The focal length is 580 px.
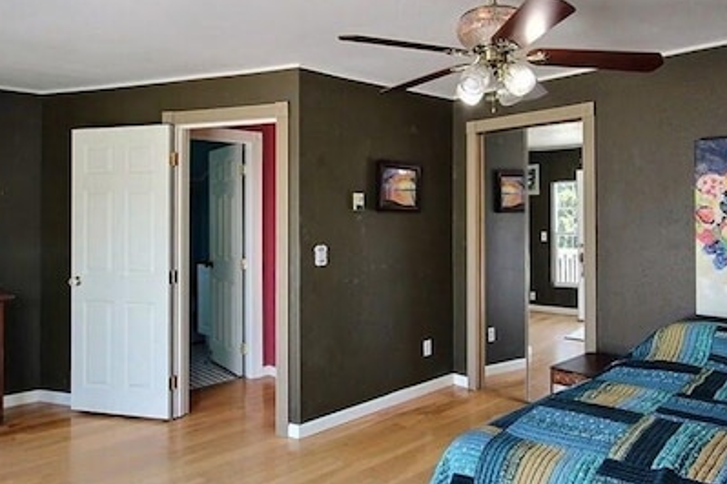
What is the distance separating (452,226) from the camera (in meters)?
4.74

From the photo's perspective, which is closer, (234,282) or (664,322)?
(664,322)

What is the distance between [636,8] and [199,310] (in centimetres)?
513

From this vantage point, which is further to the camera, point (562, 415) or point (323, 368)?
point (323, 368)

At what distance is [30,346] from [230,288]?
4.93 ft

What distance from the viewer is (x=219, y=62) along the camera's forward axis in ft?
12.0

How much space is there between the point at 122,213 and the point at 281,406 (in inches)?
69.0

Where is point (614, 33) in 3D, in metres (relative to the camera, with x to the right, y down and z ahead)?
(1.31, -1.09, 2.84)

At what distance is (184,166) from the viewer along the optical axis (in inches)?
164

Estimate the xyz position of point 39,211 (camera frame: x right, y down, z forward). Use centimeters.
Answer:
(-247, -25, 473)

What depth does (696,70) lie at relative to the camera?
3214mm

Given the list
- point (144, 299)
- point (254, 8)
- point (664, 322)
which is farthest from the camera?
point (144, 299)

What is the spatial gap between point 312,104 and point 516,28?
2172 millimetres

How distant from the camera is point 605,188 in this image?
365 centimetres

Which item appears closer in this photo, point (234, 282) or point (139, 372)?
point (139, 372)

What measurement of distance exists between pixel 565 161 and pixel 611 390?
19.0 feet

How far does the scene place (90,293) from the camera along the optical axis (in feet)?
14.4

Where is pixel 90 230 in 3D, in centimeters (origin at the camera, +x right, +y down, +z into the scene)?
(-194, -10, 439)

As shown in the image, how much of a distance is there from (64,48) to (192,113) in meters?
0.85

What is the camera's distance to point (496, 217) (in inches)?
194

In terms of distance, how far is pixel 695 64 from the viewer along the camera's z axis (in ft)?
10.6

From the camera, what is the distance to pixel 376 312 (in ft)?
14.0

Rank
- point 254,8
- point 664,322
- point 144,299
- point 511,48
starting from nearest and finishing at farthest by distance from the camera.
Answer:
point 511,48 → point 254,8 → point 664,322 → point 144,299
